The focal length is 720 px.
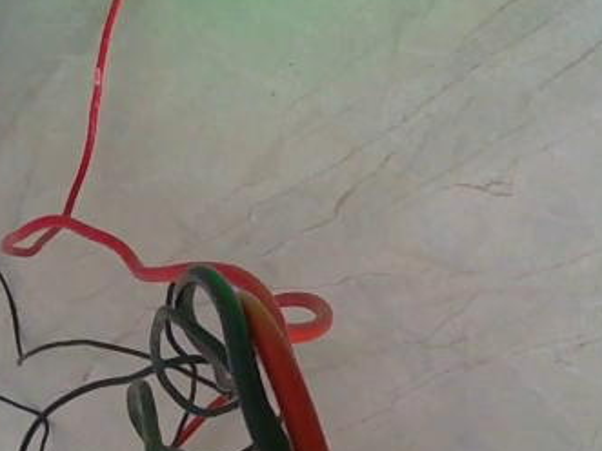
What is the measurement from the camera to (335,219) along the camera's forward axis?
23.3 cm

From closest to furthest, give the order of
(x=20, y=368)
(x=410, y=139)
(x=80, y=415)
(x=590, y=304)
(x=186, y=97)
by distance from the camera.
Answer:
(x=590, y=304) → (x=410, y=139) → (x=186, y=97) → (x=80, y=415) → (x=20, y=368)

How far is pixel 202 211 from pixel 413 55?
96mm

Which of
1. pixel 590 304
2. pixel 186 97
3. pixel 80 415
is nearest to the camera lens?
pixel 590 304

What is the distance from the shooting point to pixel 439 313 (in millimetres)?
211

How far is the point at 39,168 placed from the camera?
1.047 feet

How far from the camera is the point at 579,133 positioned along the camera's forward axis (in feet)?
0.631

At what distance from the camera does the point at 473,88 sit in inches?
8.26

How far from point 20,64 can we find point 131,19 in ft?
0.236

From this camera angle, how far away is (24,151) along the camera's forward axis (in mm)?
326

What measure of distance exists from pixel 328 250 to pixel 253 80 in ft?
0.223

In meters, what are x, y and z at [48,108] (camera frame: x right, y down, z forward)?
(-0.111, -0.051, 0.318)

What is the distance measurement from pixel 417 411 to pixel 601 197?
0.269 feet

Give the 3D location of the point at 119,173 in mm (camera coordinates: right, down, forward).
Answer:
(-73, -21, 291)

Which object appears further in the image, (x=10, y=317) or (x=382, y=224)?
(x=10, y=317)

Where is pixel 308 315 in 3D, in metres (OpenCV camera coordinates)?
(0.003, 0.030, 0.236)

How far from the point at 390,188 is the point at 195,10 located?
0.358 feet

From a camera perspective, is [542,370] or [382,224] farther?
[382,224]

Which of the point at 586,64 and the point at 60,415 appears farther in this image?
the point at 60,415

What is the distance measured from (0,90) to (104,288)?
117 millimetres

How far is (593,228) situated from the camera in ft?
0.619

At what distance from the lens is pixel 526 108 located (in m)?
0.201

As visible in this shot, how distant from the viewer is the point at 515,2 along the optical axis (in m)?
0.205
